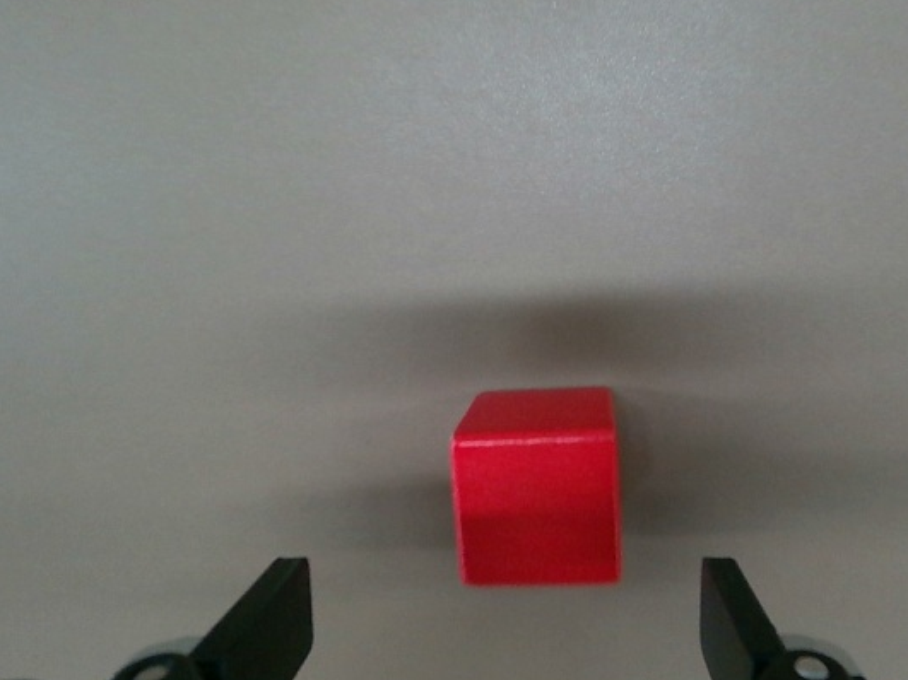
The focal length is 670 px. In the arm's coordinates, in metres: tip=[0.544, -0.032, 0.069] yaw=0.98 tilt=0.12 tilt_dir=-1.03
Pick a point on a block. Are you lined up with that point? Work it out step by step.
Block: at (536, 489)
Where the gripper would land: (520, 510)
Offset right in the picture ≈ 0.005 m
Offset up in the picture ≈ 0.007 m
Picture right, in the arm's axes = (cos(yaw), sin(yaw)) = (cos(0.98), sin(0.98)) = (0.557, 0.830)
Picture up, in the arm's axes = (-sin(yaw), cos(yaw)) = (-0.830, 0.557)
Move = offset right × picture right + offset up × picture up = 0.005 × (0.557, 0.830) + 0.007 × (-0.830, 0.557) = (-0.003, 0.008) m
Goal = tip + move = (0.544, -0.032) + (-0.003, 0.008) = (0.541, -0.024) m
Length of the move = √((-0.003)² + 0.008²) = 0.009 m
Lined up (within 0.02 m)? 0.009 < 0.02, so yes
